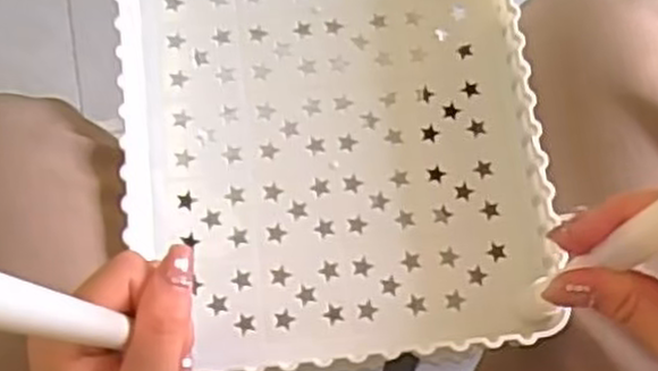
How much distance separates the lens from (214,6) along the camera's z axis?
0.45 metres

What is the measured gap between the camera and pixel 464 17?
44.7cm

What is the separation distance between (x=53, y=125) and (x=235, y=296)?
0.12 m

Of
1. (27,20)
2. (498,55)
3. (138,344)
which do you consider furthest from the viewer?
(27,20)

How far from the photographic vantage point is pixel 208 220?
421 millimetres

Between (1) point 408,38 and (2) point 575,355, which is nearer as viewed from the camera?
(2) point 575,355

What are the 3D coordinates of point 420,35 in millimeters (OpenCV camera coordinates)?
(49, -80, 446)

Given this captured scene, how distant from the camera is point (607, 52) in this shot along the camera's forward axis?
41.3cm

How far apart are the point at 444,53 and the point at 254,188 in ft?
0.40

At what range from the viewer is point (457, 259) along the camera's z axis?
1.357 feet

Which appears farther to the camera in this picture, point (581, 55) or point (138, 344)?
point (581, 55)

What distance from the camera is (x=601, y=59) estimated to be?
41.2 cm

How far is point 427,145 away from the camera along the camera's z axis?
43.1 cm

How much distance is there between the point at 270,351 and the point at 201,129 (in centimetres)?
11.7

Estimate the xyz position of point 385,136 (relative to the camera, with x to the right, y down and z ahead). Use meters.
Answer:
(0.029, -0.025, 0.432)

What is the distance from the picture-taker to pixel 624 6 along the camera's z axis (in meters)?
0.43

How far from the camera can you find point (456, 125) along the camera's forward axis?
433 mm

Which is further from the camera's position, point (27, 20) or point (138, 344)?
point (27, 20)

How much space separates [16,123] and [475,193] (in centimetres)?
22.5

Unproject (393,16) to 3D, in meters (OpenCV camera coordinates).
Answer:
(0.035, -0.090, 0.449)

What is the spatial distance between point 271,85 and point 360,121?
5.0 centimetres

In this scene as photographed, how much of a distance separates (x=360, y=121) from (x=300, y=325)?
107 millimetres

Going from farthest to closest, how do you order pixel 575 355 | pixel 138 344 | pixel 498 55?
pixel 498 55
pixel 575 355
pixel 138 344
